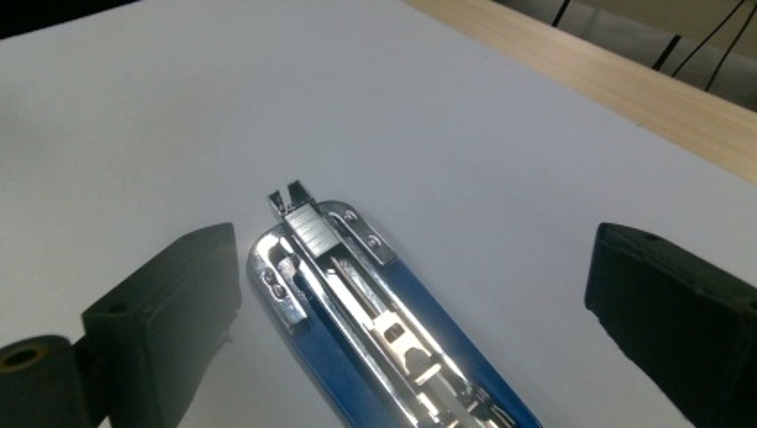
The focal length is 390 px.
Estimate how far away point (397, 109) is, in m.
0.248
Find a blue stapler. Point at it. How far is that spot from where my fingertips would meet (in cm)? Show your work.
Where the fingertips would meet: pixel (408, 236), depth ~ 11.2 cm
Blue stapler: pixel (395, 364), depth ~ 12.1 cm
Ahead = object depth - fingertip depth = 12.1 - 11.2 = 0.9 cm
Right of the fingertips ~ -0.3 cm
Down from the fingertips ~ 4.1 cm
Distance = sqrt(ahead**2 + right**2 + down**2) = sqrt(0.9**2 + (-0.3)**2 + 4.1**2) = 4.2 cm
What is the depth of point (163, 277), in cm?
6.6
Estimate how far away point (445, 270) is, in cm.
17.5
